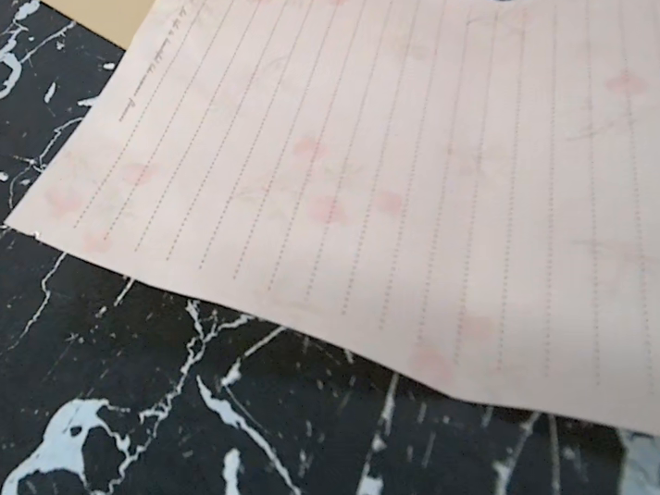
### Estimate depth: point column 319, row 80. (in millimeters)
198 mm

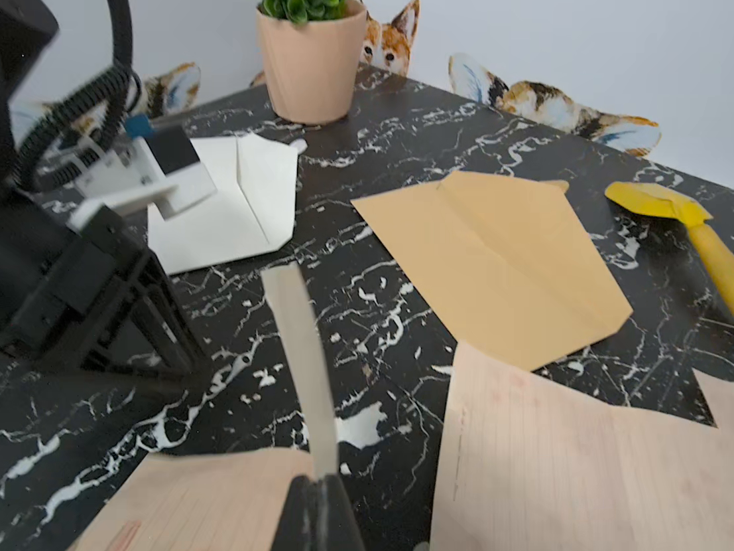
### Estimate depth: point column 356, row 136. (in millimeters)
559 mm

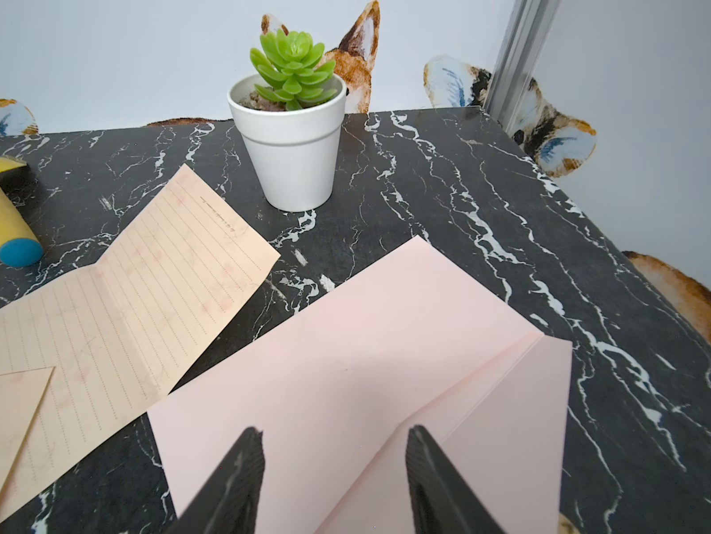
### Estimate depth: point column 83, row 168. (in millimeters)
306 mm

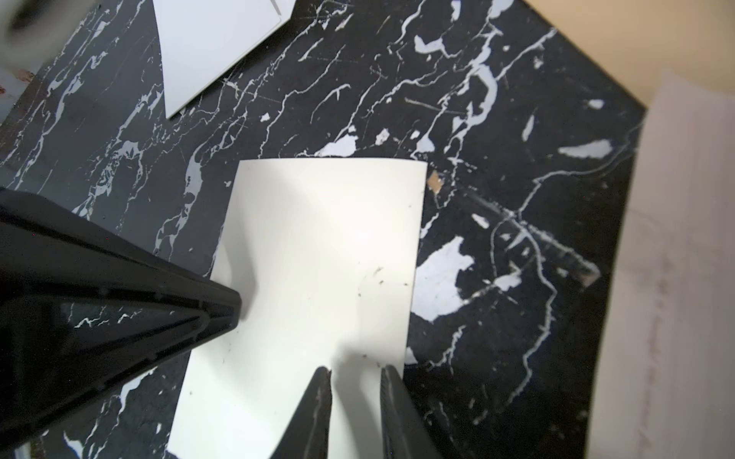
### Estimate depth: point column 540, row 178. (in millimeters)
96 mm

